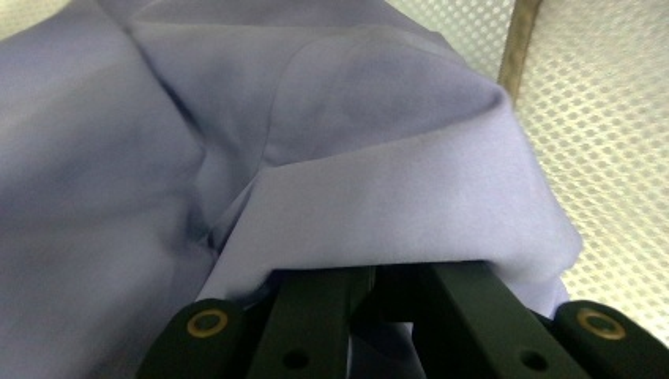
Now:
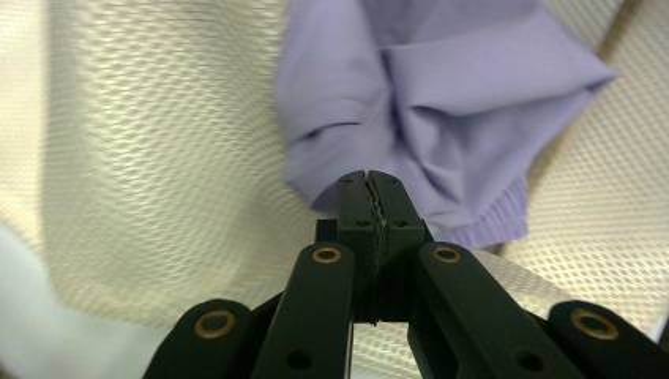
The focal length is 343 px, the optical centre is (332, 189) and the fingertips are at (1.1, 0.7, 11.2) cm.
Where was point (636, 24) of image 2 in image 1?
[543, 29]
